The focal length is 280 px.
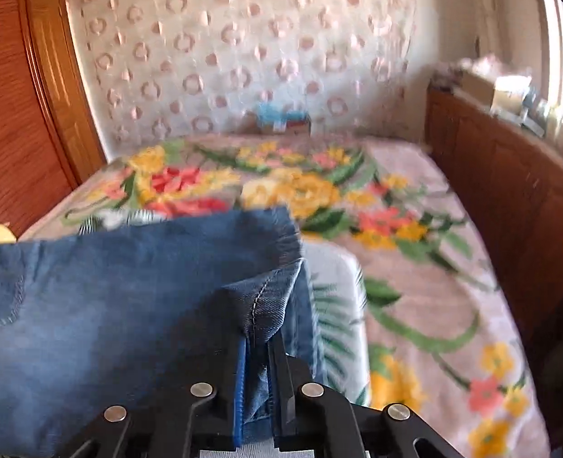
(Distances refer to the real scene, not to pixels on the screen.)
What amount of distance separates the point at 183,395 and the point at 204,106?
198.0 centimetres

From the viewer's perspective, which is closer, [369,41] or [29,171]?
[29,171]

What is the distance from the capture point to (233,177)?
99.9cm

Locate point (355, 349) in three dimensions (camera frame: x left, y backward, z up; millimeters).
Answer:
(-58, -193, -89)

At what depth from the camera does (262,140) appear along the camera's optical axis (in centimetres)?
125.0

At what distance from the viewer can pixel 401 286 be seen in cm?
55.3

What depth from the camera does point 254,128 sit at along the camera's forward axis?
1.848 metres

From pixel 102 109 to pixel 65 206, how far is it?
51.79 inches

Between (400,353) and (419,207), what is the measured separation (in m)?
0.501

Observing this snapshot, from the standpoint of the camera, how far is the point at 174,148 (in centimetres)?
117.2

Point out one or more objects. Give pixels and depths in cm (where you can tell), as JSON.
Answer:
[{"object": "jeans", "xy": [99, 319]}, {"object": "floral blanket", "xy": [416, 274], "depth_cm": 57.6}]

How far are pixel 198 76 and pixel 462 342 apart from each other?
1942 mm

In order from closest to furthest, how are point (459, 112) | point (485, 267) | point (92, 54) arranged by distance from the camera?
1. point (485, 267)
2. point (459, 112)
3. point (92, 54)

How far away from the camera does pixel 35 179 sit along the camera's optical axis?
81.7 cm

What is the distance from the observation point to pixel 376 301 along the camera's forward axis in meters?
0.527

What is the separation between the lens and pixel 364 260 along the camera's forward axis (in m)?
0.623

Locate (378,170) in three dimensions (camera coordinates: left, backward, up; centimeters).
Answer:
(-35.9, -97.3, 22.0)

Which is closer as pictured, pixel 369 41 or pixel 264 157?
pixel 264 157
